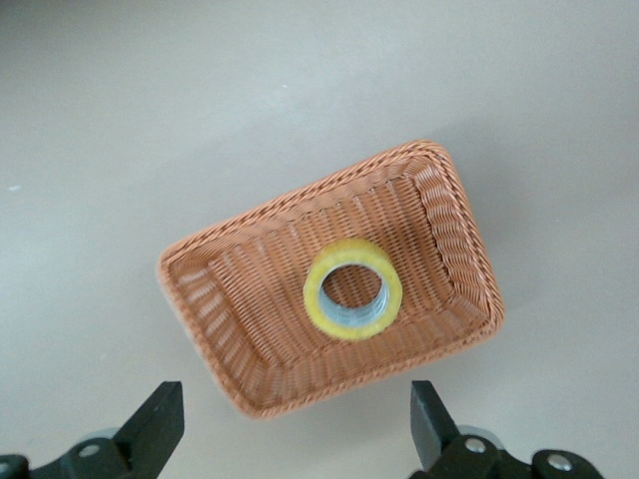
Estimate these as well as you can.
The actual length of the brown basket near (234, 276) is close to 342 mm.
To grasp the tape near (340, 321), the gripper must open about 111 mm.
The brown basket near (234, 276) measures 243 mm across.
